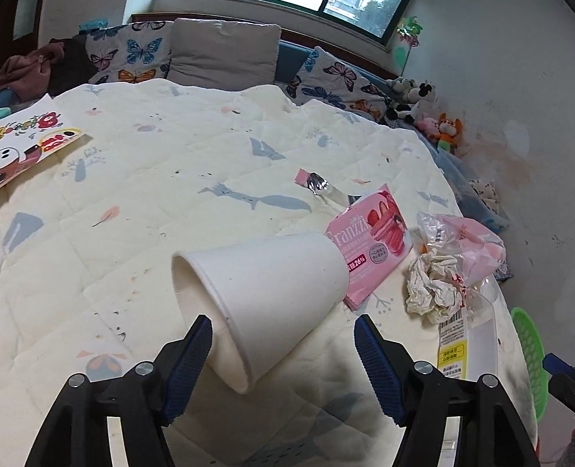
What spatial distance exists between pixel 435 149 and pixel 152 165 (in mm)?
1354

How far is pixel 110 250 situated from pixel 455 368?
0.28 meters

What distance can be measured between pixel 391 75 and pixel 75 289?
2220 millimetres

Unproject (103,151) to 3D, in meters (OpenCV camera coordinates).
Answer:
(-0.197, -0.094, 0.209)

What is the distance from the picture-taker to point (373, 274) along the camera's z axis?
0.19 m

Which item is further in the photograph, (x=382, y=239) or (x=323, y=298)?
(x=382, y=239)

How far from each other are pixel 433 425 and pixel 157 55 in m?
1.56

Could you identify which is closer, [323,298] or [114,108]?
[323,298]

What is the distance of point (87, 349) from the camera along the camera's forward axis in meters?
0.10

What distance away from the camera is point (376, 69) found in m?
1.58

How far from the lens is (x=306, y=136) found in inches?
13.83

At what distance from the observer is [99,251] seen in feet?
0.48

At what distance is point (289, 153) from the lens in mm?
303

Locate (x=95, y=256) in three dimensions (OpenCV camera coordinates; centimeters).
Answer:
(-13.7, 1.3, 14.1)

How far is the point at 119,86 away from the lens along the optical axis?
317 millimetres

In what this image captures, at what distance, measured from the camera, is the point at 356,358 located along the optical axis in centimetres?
15.8

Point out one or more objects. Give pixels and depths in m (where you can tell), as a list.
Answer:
- clear plastic bottle [470,336]
- thin pink plastic bag [466,242]: 0.209 m
- glossy pink snack packet [376,242]: 0.201 m
- quilted cream bedspread [126,204]: 0.179 m
- white paper cup [265,298]: 0.102 m

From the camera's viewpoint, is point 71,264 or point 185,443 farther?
point 71,264
